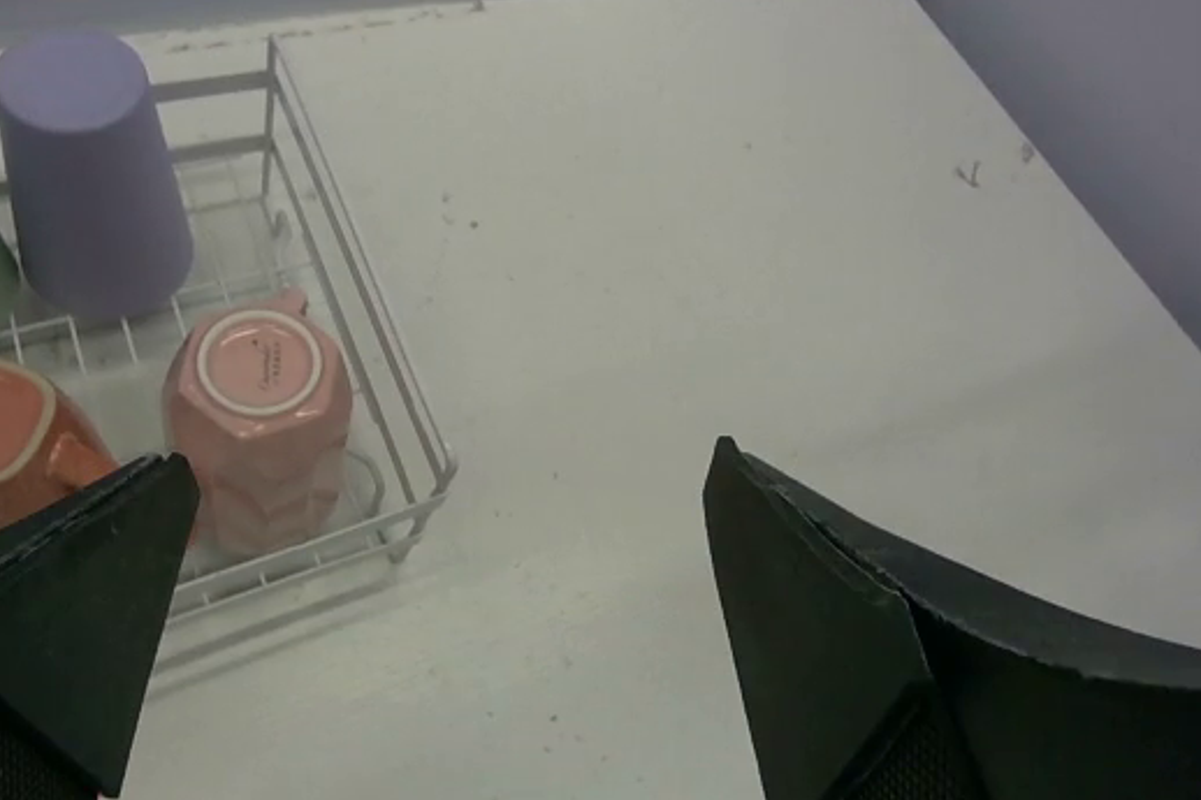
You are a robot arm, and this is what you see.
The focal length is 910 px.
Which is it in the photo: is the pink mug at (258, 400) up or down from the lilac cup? down
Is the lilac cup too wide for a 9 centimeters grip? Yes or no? no
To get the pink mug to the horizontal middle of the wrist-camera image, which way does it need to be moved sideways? right
